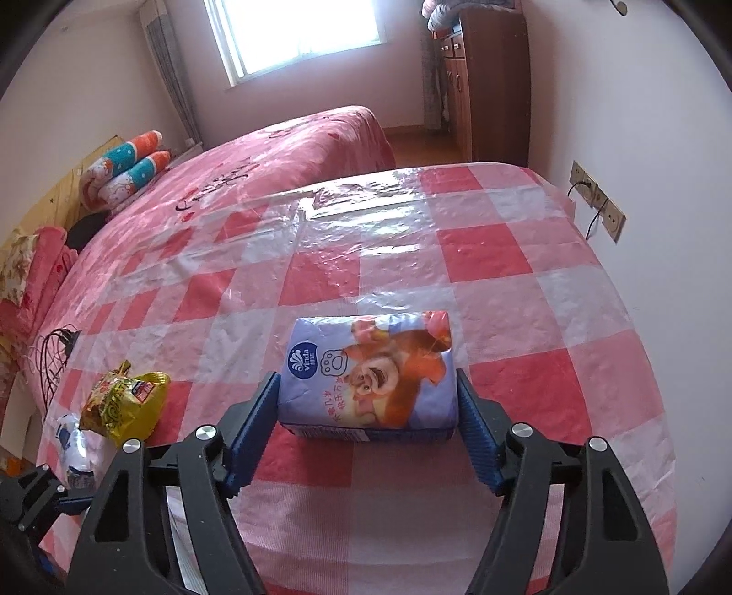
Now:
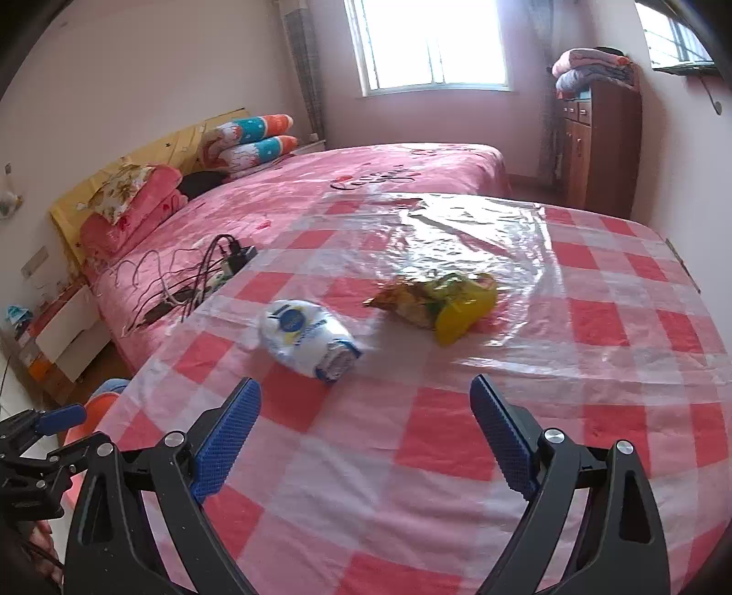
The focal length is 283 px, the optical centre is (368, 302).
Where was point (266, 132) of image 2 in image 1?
[136, 156]
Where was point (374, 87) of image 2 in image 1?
[241, 74]
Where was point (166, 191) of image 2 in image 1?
[56, 252]
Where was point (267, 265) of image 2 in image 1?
[74, 360]
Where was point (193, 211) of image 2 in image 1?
[81, 265]
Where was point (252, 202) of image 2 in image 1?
[119, 244]
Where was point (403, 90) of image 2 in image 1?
[270, 70]
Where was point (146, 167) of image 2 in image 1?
[32, 235]
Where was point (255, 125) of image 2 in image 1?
[124, 153]
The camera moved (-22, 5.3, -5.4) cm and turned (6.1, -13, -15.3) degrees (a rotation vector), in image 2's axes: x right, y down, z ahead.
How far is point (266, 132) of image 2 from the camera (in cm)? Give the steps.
In image 1: (136, 156)
Lens distortion: too large to triangulate
Depth ≈ 175.4 cm
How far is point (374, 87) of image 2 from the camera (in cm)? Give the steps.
In image 1: (241, 74)
Lens distortion: too large to triangulate
Depth ≈ 223.8 cm
